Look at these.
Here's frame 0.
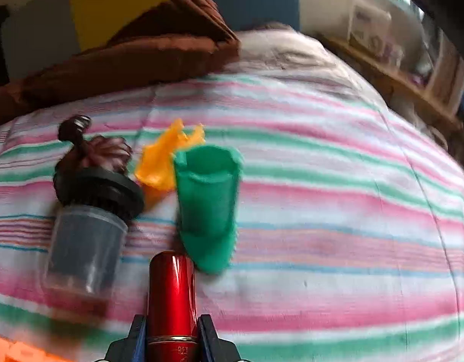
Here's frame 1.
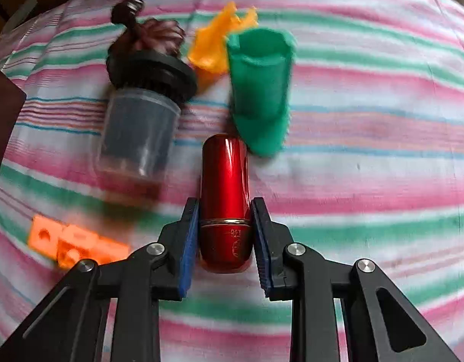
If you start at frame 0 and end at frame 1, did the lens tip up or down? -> down
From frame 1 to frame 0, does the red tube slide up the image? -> no
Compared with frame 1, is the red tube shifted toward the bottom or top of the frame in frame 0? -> bottom
